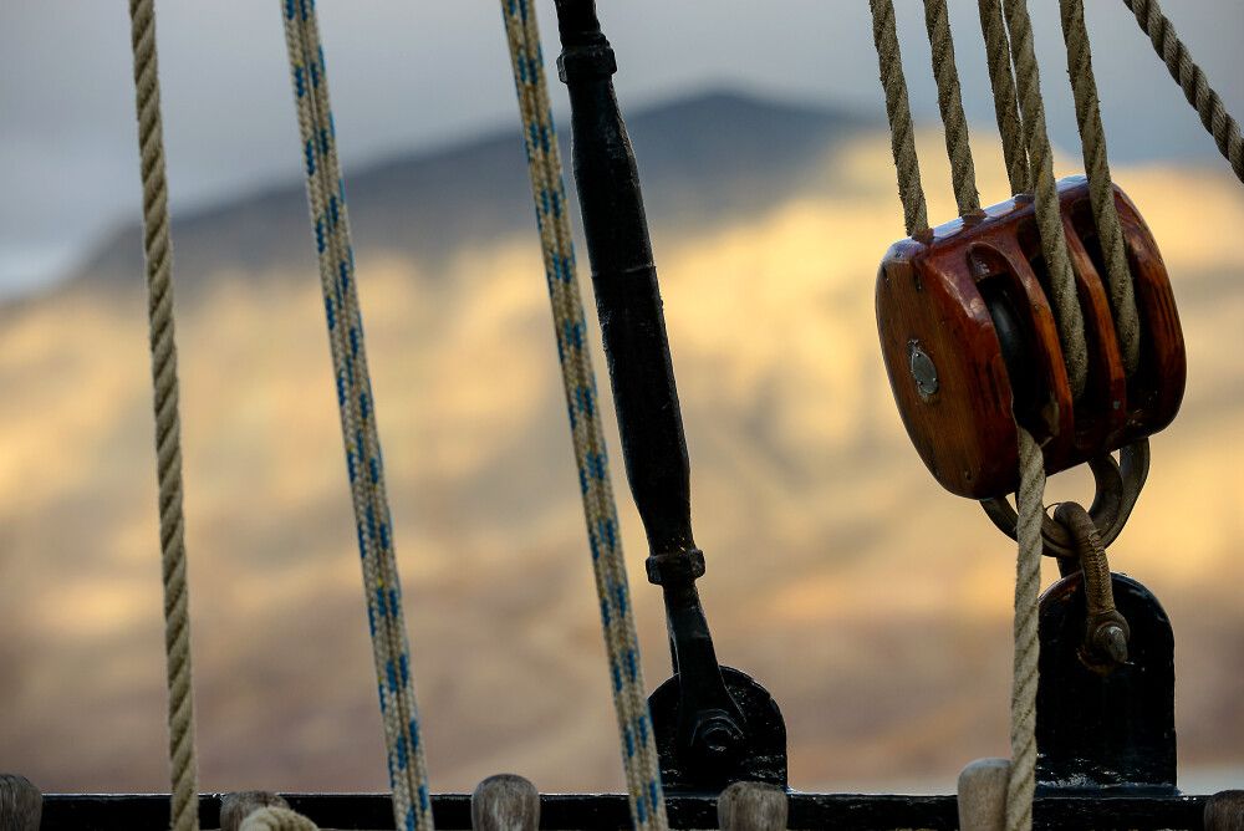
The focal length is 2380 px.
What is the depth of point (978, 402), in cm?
150.5
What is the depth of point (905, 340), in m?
1.57
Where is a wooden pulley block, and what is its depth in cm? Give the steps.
Position in the image: (1016, 348)
Edge pixels: (885, 356), (1181, 329)
Apparent span = √((1181 − 885)² + (356 − 329)²) = 297 px
True span ≈ 19.0 cm
Depth = focal length × true span / apparent span = 2380 × 19.0 / 297 = 152.3 cm
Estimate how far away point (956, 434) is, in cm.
153.5
